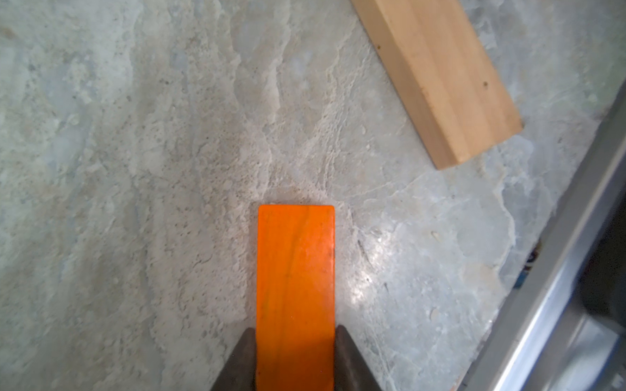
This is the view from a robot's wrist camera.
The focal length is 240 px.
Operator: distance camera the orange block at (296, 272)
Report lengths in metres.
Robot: It's 0.085 metres away.
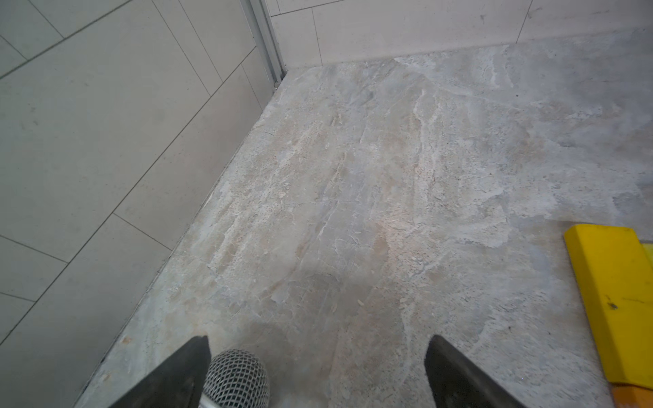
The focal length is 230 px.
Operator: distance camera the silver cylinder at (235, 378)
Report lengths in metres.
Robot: It's 0.138 metres away.
